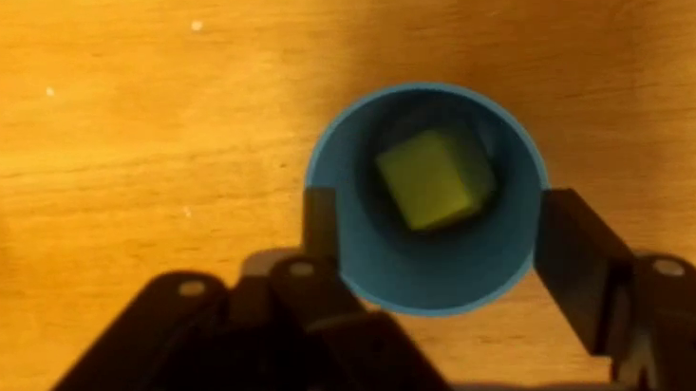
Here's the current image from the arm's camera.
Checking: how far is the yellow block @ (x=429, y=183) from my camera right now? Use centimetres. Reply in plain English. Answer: Roughly 28.2cm from the viewpoint.
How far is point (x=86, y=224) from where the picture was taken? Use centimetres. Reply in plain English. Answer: Looks like 34.6cm.
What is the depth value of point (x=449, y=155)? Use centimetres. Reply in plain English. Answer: The depth is 27.8cm.
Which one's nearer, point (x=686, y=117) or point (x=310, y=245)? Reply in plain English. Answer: It looks like point (x=310, y=245) is nearer.
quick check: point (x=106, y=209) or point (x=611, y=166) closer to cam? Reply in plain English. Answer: That's point (x=611, y=166).
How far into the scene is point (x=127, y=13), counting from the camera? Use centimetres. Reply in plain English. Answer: Its depth is about 31.6cm.
